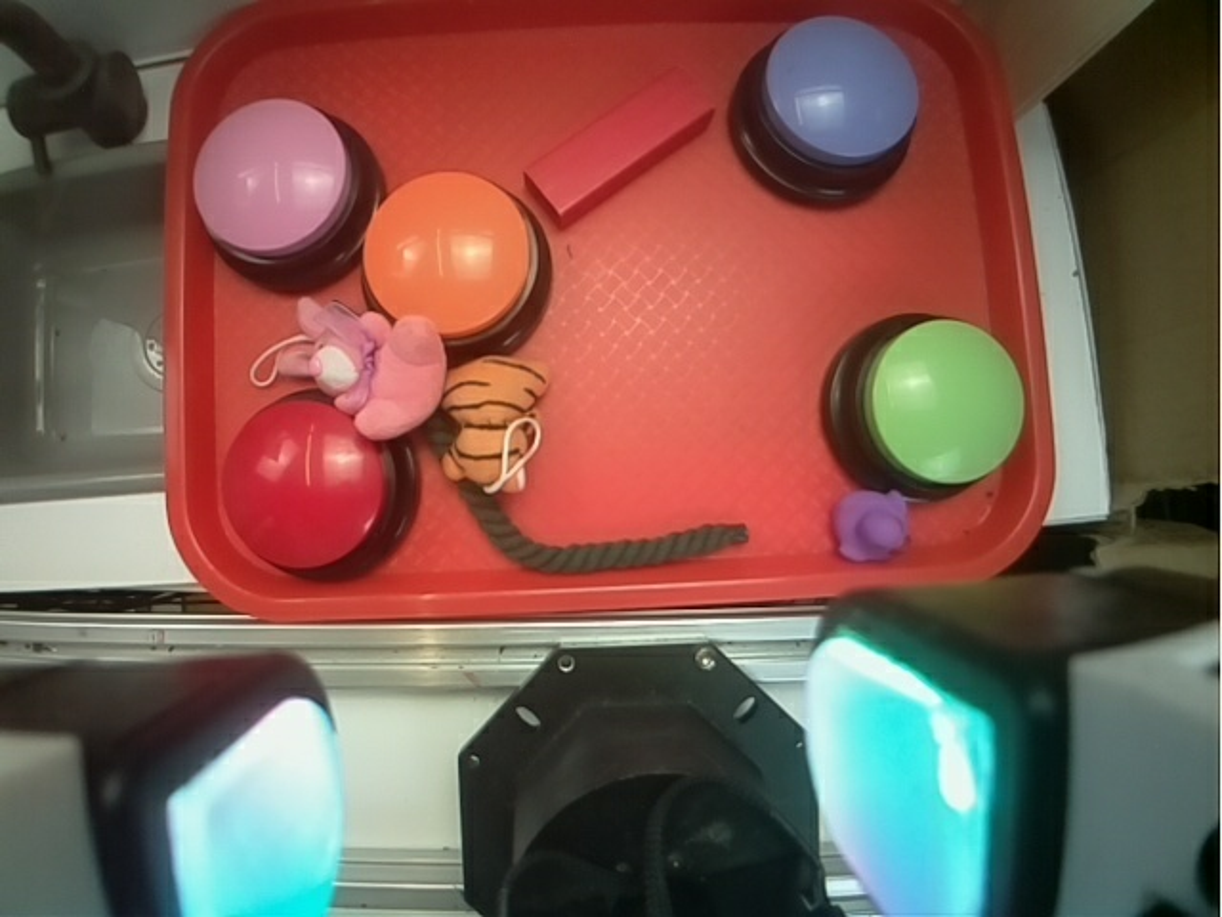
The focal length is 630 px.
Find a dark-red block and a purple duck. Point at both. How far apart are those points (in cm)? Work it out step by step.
Dark-red block: at (619, 146), depth ≈ 29.9 cm
Purple duck: at (877, 524), depth ≈ 28.5 cm
Gap in the image plane ≈ 21.6 cm
Depth gap = 29.9 − 28.5 = 1.4 cm
Straight-line distance = √(gap in the image plane² + depth gap²) = √(21.6² + 1.4²) = 21.6 cm
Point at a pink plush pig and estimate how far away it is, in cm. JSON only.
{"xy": [382, 367], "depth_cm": 26.1}
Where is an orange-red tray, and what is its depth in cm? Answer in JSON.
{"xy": [613, 306], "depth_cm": 30.6}
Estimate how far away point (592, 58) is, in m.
0.31
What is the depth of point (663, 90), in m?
0.30
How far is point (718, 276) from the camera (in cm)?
30.8
